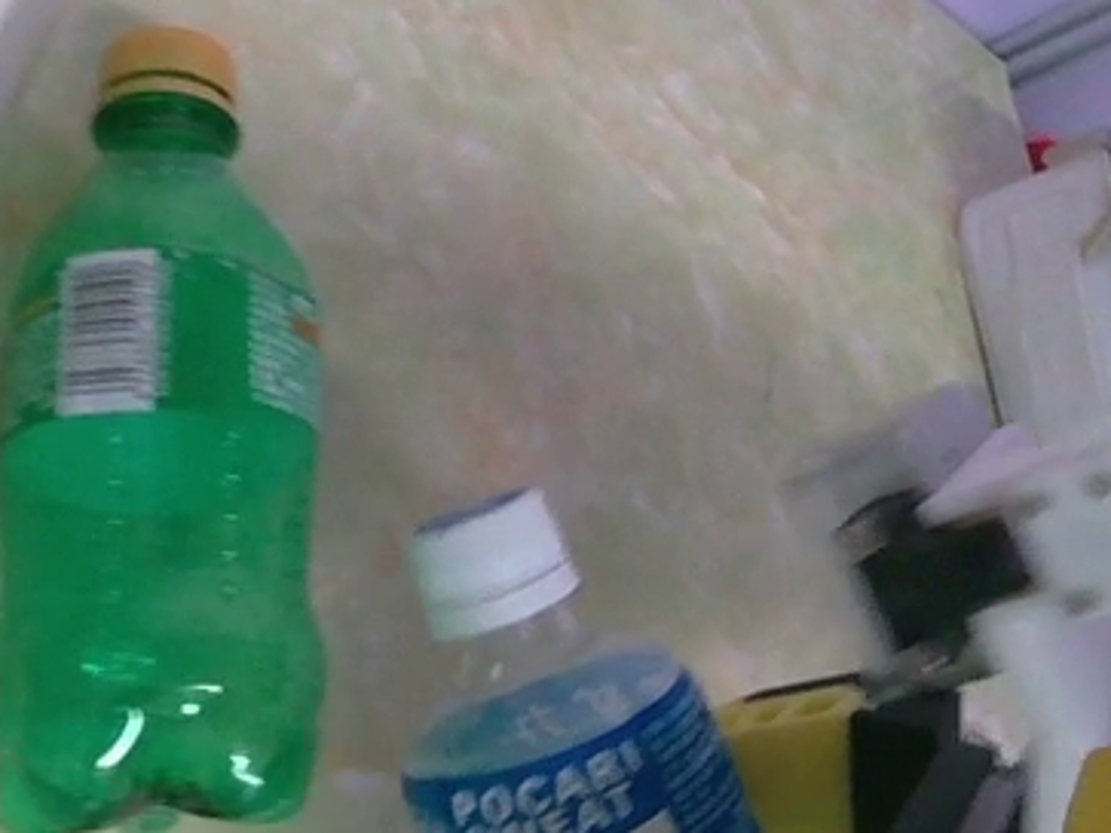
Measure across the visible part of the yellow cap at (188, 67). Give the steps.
True size: about 2.8 cm
Endpoints: (103, 61), (235, 71)
Size in the image = sqrt((235 - 103)^2 + (71 - 61)^2) = 132 px
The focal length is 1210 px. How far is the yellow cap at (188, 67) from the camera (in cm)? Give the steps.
Depth = focal length * true size / size in the image = 1210 * 2.8 / 132 = 25.7 cm
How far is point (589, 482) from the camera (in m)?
0.370
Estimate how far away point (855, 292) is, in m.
0.541
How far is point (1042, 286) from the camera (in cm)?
59.8
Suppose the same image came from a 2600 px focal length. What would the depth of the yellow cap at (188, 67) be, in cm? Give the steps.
Depth = focal length * true size / size in the image = 2600 * 2.8 / 132 = 55.2 cm
